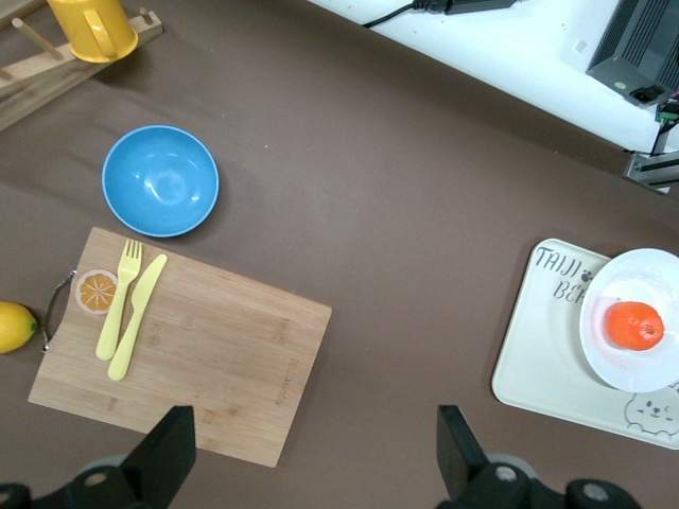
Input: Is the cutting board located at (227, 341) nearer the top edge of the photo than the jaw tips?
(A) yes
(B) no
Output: (A)
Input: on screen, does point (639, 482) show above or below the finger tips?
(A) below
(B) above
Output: (A)
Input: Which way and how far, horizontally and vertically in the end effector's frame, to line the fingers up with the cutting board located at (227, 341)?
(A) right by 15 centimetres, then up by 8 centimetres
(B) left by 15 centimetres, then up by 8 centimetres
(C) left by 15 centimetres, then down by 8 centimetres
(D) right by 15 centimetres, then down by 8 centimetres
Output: (C)
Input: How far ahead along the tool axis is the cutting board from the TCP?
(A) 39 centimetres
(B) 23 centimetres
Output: (A)
